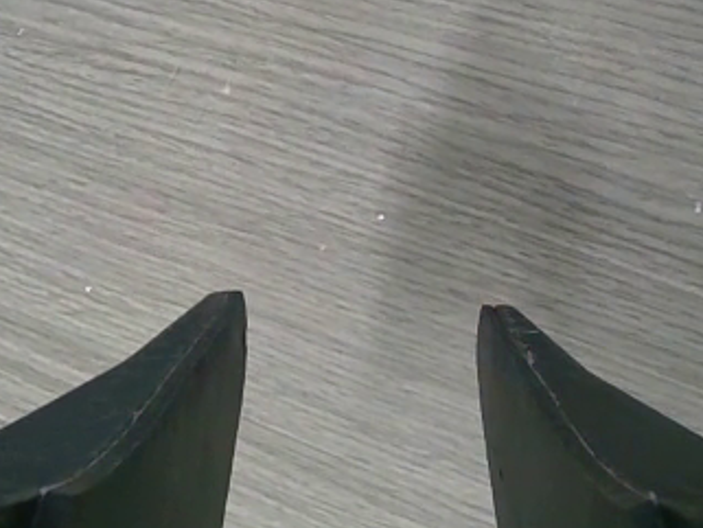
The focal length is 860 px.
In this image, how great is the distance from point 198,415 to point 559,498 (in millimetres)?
48

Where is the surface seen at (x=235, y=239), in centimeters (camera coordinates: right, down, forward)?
(-3.1, -0.7, 23.4)

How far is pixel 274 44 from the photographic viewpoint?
8.55 inches

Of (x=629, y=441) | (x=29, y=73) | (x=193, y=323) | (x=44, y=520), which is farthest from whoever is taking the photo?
(x=29, y=73)

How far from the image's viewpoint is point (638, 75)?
19.1cm

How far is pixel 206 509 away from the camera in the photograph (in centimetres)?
12.1

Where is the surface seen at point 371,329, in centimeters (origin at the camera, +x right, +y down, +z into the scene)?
(0.5, 1.7, 22.7)

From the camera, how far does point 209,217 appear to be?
235mm

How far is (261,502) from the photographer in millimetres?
252

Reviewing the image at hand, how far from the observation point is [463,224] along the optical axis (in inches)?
8.36

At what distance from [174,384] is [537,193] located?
4.89 inches

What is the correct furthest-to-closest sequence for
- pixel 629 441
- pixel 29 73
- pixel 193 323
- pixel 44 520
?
pixel 29 73 → pixel 193 323 → pixel 629 441 → pixel 44 520

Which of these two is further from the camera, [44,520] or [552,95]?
[552,95]

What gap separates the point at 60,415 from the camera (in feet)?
0.307

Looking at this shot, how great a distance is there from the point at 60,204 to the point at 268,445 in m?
0.092

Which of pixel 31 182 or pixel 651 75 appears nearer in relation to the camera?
pixel 651 75

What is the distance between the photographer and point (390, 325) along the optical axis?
225 mm

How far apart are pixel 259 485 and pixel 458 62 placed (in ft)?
0.433

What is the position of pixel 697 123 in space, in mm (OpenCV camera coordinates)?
(78, -32, 189)

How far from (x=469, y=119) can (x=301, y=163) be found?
0.150ft

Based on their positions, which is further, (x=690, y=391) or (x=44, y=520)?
(x=690, y=391)

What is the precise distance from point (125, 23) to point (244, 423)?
11.6cm

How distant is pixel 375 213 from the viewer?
0.219 m
